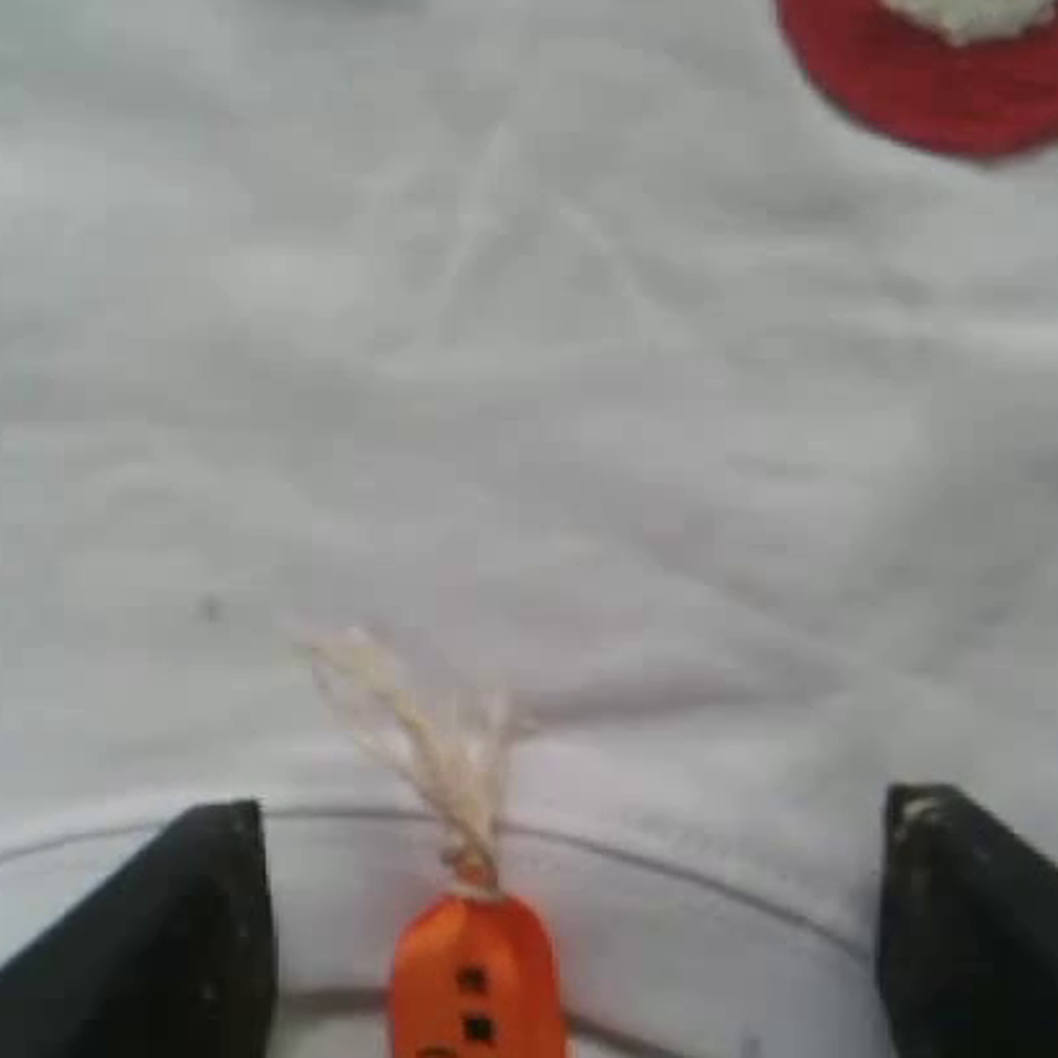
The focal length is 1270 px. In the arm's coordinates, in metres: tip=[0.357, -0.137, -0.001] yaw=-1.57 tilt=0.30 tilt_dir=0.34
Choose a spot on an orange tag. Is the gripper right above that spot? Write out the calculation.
Orange tag: at (476, 1046)
Where the gripper would land: (586, 835)
Offset right in the picture ~ -0.010 m
Offset up in the picture ~ -0.017 m
Picture right, in the arm's axes = (cos(yaw), sin(yaw)) = (cos(-1.57), sin(-1.57)) = (0.001, -1.000)
Picture up, in the arm's axes = (-sin(yaw), cos(yaw)) = (1.000, 0.001)
Move = offset right * picture right + offset up * picture up = -0.010 * (0.001, -1.000) + (-0.017) * (1.000, 0.001) = (-0.017, 0.010) m
New position = tip + move = (0.357, -0.137) + (-0.017, 0.010) = (0.340, -0.127) m
Distance to move = sqrt((-0.017)**2 + 0.010**2) = 0.01972 m
Lined up (within 0.02 m)? 0.01972 < 0.02, so yes
